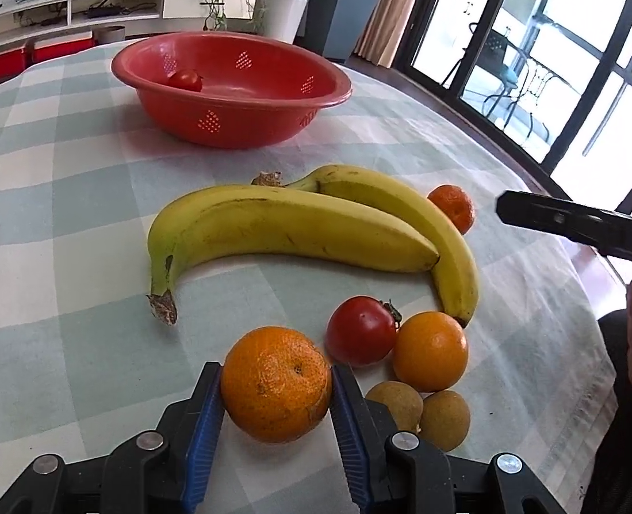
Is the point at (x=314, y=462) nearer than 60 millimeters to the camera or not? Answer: no
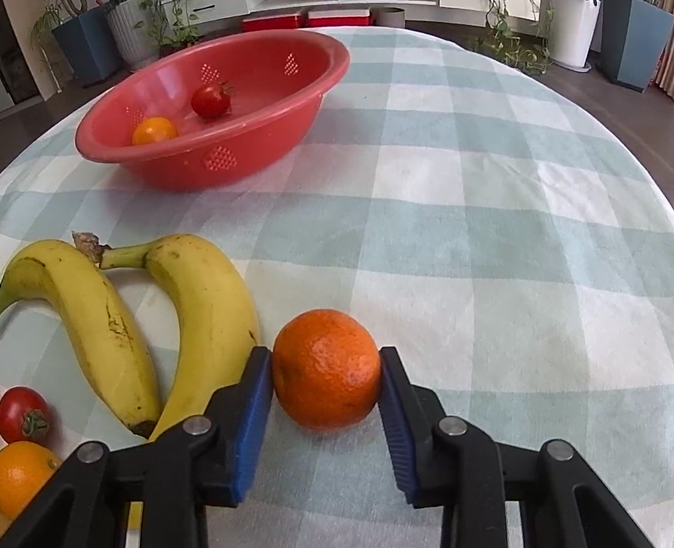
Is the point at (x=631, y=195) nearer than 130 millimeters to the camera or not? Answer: no
